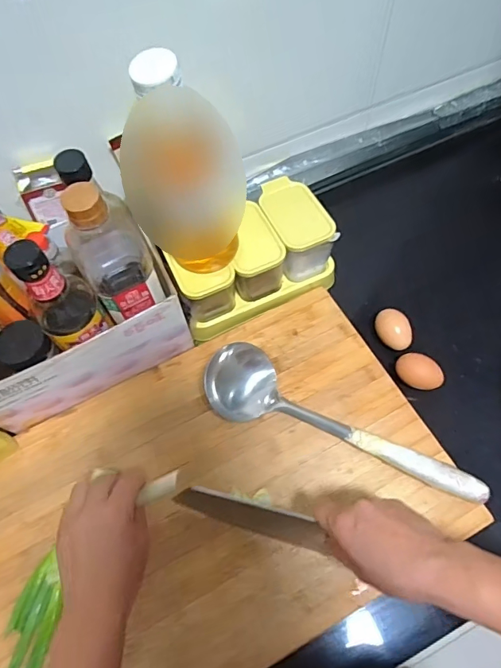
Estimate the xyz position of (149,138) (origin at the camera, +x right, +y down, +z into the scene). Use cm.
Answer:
(-8.7, -16.8, 39.4)

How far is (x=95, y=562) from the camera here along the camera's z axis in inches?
14.15

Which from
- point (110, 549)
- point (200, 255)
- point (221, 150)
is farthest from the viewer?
point (200, 255)

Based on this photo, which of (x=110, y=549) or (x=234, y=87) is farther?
(x=234, y=87)

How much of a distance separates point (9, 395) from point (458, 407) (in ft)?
1.671

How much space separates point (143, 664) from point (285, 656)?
13.4 centimetres

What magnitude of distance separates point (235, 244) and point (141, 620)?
0.416m

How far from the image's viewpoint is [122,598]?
0.353 meters

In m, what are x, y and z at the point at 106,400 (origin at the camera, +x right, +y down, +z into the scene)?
(-0.176, 0.081, 0.559)

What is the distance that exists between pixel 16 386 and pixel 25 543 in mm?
174

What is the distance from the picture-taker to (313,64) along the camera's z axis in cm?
58.6

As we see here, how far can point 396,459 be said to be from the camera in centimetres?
50.0

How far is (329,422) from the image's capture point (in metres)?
0.528

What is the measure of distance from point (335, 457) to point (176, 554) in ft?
0.657

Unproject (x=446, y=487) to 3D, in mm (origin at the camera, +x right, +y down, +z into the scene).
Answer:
(209, 163, 490)

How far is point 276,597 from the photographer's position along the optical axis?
46.1 cm

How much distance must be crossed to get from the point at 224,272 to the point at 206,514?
0.275m

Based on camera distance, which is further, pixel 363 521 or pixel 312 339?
pixel 312 339

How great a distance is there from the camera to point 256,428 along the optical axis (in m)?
0.548

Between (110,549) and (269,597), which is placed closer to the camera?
(110,549)

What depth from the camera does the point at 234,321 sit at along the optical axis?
0.607m

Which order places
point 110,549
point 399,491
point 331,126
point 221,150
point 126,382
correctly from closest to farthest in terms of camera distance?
point 110,549
point 221,150
point 399,491
point 126,382
point 331,126

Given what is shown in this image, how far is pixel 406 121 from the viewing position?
698mm
